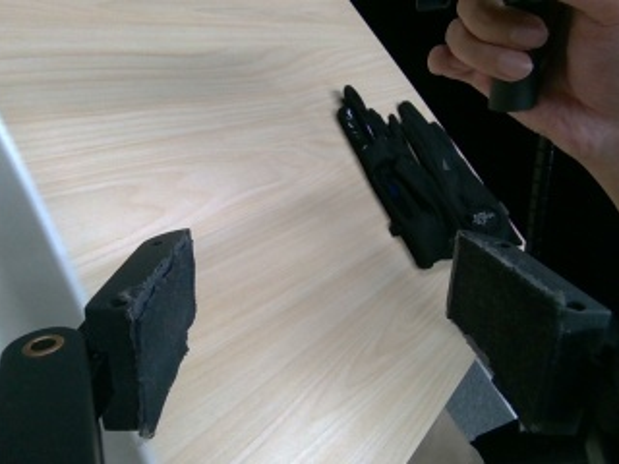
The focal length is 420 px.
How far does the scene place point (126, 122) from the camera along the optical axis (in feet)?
0.953

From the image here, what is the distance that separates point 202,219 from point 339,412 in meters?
0.162

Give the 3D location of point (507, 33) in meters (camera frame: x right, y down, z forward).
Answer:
(0.099, -0.099, 0.214)

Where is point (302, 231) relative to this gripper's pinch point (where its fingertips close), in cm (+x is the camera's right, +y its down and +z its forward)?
(-0.9, -0.8, 22.9)

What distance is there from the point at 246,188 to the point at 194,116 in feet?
0.237

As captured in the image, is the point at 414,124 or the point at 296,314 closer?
the point at 296,314

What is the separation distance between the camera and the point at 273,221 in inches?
12.99

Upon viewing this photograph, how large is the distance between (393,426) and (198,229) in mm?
199

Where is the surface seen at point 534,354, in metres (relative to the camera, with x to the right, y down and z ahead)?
(0.039, 0.021, 0.075)

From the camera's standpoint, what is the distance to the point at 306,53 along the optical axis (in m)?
0.476

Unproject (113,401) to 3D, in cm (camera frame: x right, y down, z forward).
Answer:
(-3.4, 2.9, 7.1)

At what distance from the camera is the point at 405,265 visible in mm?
401

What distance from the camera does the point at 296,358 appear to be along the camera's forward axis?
0.285m

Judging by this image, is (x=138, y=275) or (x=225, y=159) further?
(x=225, y=159)

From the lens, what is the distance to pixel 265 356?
27.2cm

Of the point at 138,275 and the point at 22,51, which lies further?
the point at 22,51

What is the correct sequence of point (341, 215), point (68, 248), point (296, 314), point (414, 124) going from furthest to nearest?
point (414, 124)
point (341, 215)
point (296, 314)
point (68, 248)

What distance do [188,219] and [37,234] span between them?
0.146m

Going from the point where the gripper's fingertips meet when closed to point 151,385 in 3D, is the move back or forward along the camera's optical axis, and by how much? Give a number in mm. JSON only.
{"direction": "back", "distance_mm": 38}

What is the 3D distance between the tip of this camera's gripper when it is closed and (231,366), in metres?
0.168

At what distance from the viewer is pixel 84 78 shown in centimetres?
28.7

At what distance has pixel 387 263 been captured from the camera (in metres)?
0.387

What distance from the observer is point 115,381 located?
0.070 meters

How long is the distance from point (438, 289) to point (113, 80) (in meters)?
0.336

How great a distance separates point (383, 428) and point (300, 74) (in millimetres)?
348

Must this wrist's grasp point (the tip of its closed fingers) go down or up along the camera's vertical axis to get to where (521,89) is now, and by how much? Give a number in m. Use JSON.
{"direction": "up", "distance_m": 0.083}

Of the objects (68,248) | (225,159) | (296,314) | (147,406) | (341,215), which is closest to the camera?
(147,406)
